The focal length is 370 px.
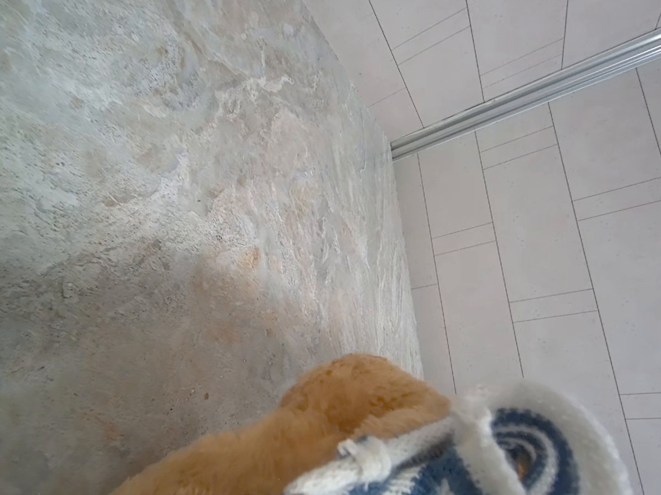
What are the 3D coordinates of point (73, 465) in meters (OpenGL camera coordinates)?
(-0.113, -0.089, -0.139)

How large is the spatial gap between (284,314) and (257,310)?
0.040m

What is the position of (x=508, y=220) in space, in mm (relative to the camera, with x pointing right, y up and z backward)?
(352, 42, -820)

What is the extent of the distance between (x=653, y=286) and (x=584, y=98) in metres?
0.350

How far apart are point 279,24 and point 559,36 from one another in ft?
1.762

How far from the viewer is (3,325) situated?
0.432ft

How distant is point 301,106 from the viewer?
474 millimetres

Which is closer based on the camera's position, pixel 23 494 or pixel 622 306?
pixel 23 494

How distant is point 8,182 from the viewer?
0.489 feet

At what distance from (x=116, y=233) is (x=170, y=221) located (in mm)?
41

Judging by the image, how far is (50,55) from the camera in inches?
7.28

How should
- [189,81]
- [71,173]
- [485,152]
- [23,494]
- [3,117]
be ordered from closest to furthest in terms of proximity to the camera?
1. [23,494]
2. [3,117]
3. [71,173]
4. [189,81]
5. [485,152]

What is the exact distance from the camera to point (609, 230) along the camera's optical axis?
2.459 feet

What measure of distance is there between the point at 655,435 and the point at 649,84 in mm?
569

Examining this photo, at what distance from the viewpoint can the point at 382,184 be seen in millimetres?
754

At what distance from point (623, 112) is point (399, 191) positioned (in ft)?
1.332

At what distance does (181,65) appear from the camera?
27.9 cm

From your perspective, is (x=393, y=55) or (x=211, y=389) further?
(x=393, y=55)

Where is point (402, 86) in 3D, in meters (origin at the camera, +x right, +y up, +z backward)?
(0.130, 0.282, -0.788)

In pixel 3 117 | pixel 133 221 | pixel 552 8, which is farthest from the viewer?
pixel 552 8

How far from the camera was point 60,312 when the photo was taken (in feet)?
0.503

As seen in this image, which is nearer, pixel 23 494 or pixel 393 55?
pixel 23 494

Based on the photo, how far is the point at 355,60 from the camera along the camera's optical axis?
708mm
